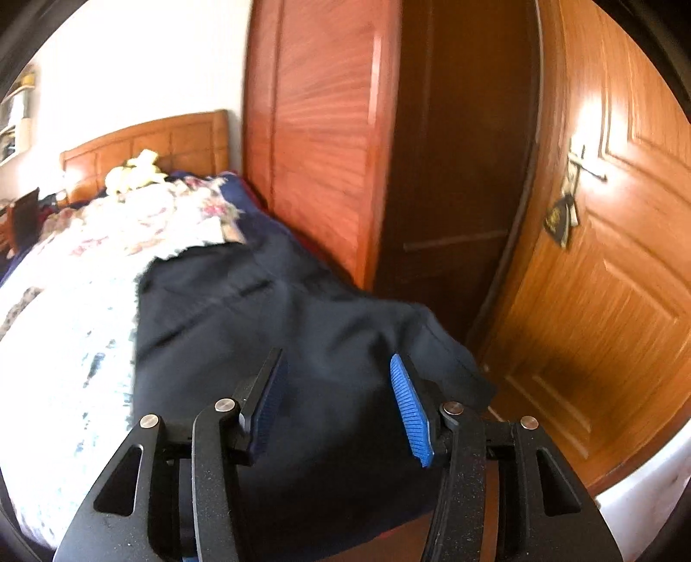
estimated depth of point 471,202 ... 512 mm
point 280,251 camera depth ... 258 mm
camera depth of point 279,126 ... 802 mm
